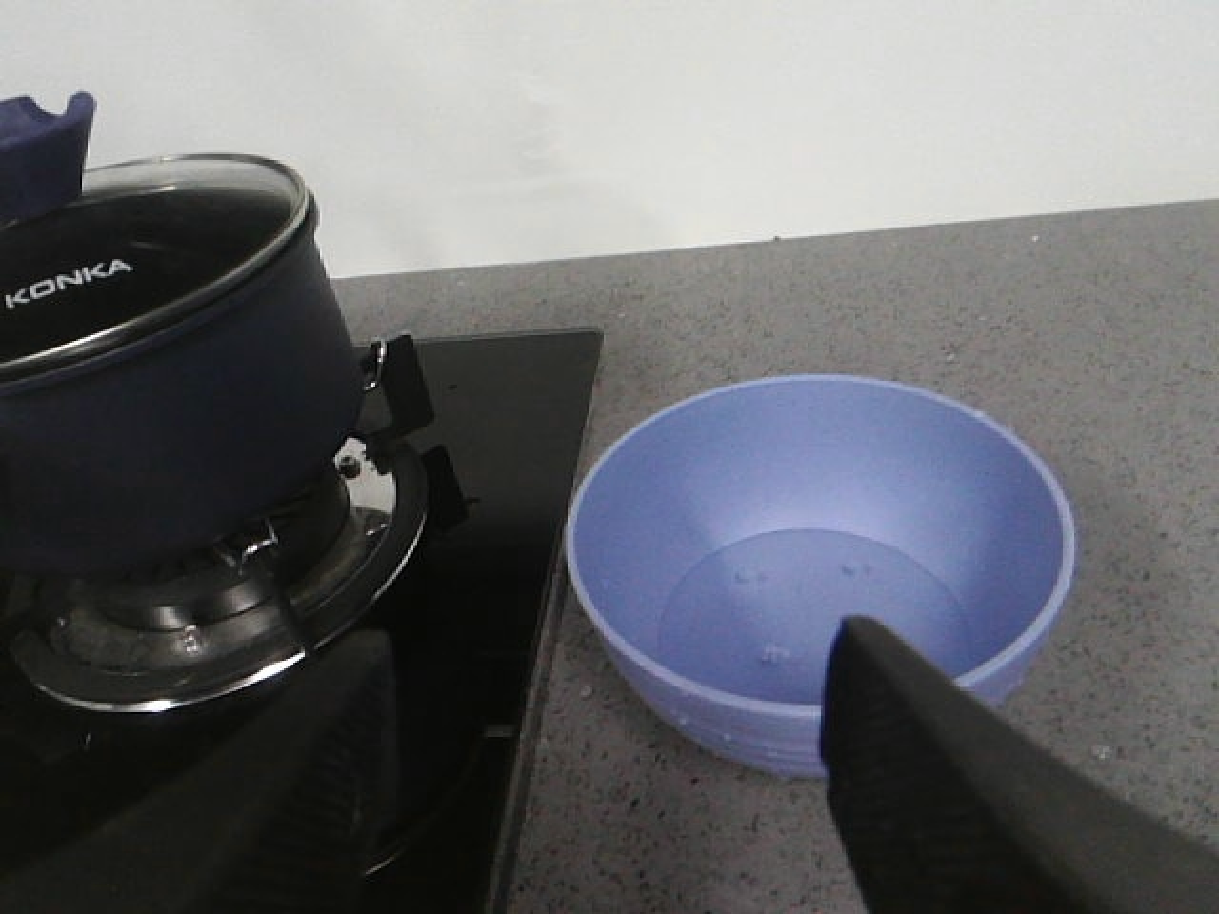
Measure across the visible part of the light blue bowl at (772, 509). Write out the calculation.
True size ≈ 14.4 cm
Opposite edges: (605, 648), (1045, 466)
Size in pixels = √((1045 − 605)² + (648 − 466)²) = 476 px
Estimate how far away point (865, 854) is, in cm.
10.2
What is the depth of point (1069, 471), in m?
0.39
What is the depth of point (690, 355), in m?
0.50
